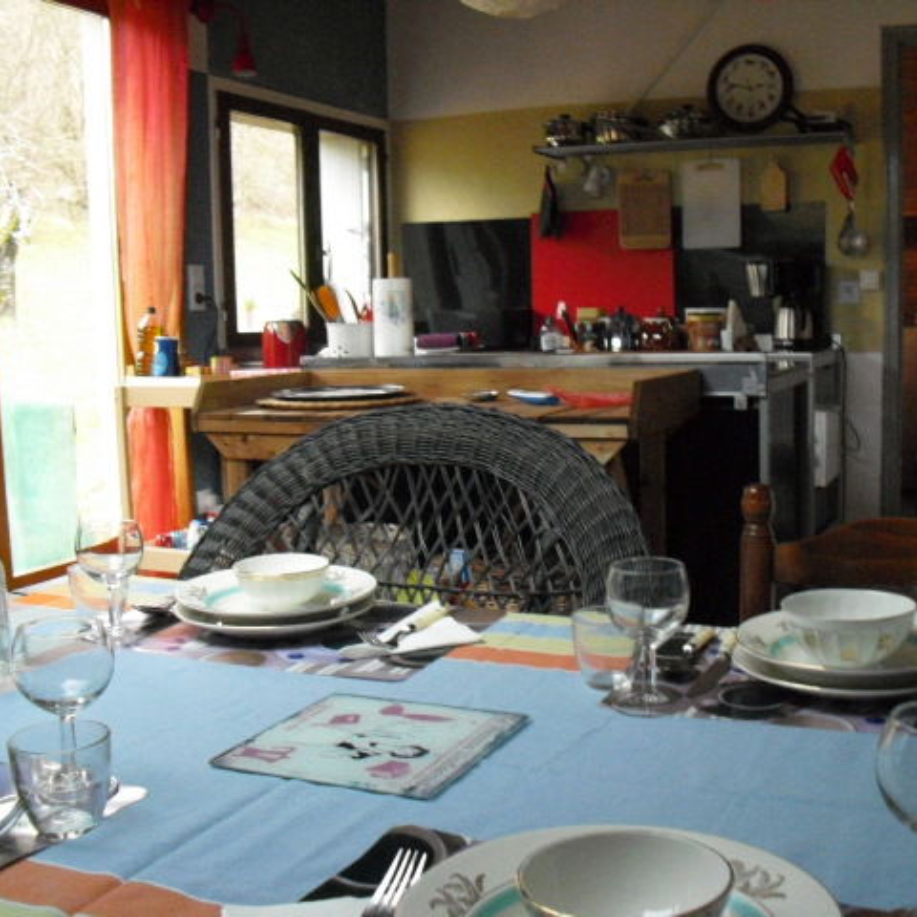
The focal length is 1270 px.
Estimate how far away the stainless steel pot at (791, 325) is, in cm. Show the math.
Edge pixels: (787, 300), (787, 349)
Physical size ≈ 18.0 cm
Size in pixels = 349 − 300 = 49 px
Distance = focal length × physical size / size in pixels = 1270 × 18.0 / 49 = 466.5 cm
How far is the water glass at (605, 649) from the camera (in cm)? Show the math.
Edge pixels: (602, 607), (602, 691)
Physical size ≈ 8.2 cm
Size in pixels = 691 − 607 = 84 px
Distance = focal length × physical size / size in pixels = 1270 × 8.2 / 84 = 124.0 cm
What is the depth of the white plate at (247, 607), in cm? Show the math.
Edge pixels: (174, 600), (377, 590)
Physical size ≈ 23.9 cm
Size in pixels = √((377 − 174)² + (600 − 590)²) = 203 px
Distance = focal length × physical size / size in pixels = 1270 × 23.9 / 203 = 149.5 cm
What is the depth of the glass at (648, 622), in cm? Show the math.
Edge pixels: (648, 555), (645, 714)
Physical size ≈ 14.7 cm
Size in pixels = √((648 − 645)² + (714 − 555)²) = 159 px
Distance = focal length × physical size / size in pixels = 1270 × 14.7 / 159 = 117.4 cm
